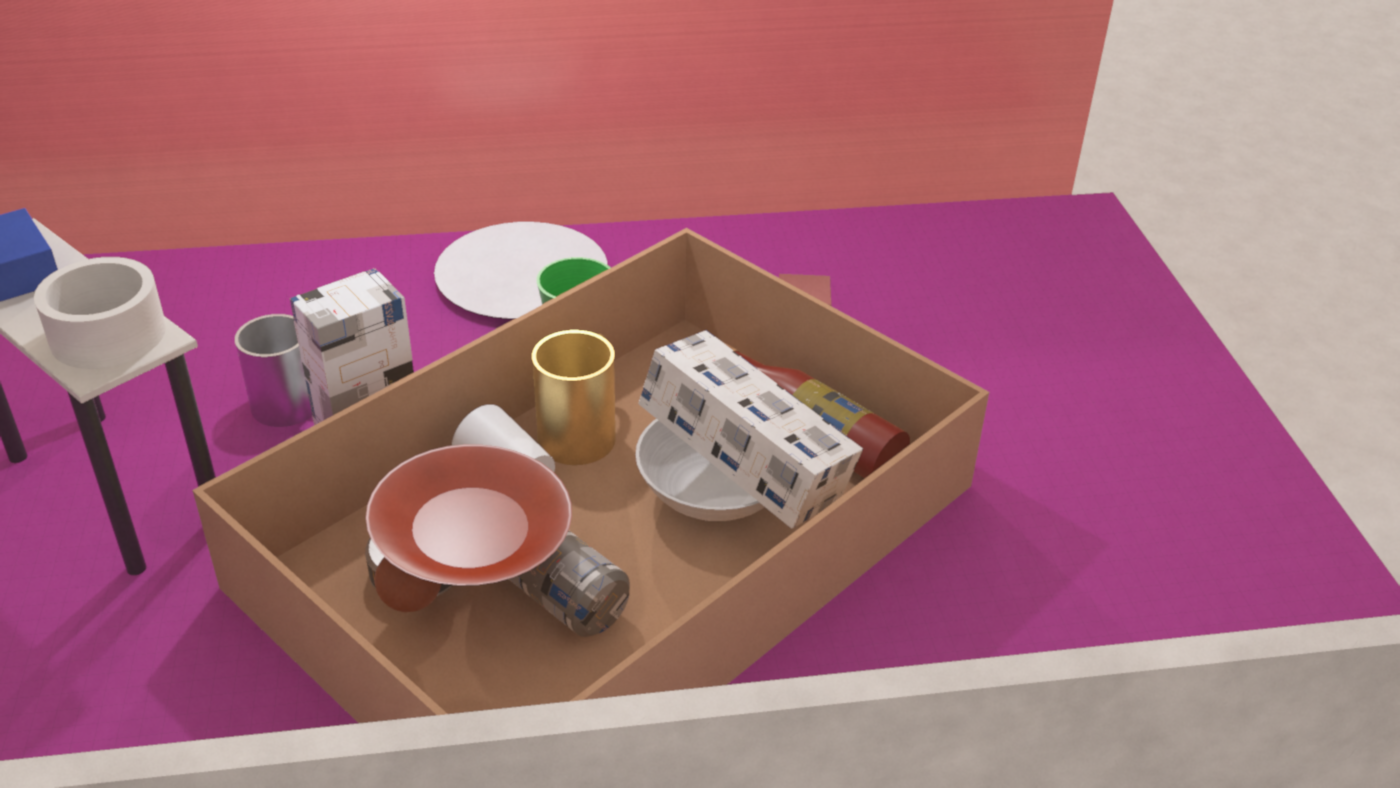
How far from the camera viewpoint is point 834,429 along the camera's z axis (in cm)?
129.4

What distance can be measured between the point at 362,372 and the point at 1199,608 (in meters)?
0.809

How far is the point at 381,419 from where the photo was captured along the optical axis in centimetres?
132.2

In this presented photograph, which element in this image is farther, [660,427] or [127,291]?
[660,427]

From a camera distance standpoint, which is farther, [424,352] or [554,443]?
[424,352]

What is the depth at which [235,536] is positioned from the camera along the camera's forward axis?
117.3 cm

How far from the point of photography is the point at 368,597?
49.91 inches

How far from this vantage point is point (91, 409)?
3.835 ft

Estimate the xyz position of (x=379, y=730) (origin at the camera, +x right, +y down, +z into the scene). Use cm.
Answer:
(-16.6, 17.4, 73.2)

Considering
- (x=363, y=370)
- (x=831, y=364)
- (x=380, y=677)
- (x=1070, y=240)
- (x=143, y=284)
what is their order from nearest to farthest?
(x=380, y=677) → (x=143, y=284) → (x=363, y=370) → (x=831, y=364) → (x=1070, y=240)

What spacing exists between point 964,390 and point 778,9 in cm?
66.5

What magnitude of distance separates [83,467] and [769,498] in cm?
68.4

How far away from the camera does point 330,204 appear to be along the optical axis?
1856mm

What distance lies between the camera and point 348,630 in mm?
1084

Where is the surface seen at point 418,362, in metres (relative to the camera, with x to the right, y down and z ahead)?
(-0.307, -0.034, 1.541)

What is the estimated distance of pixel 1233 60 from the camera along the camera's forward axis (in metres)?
4.312

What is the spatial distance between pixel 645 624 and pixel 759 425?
204 mm
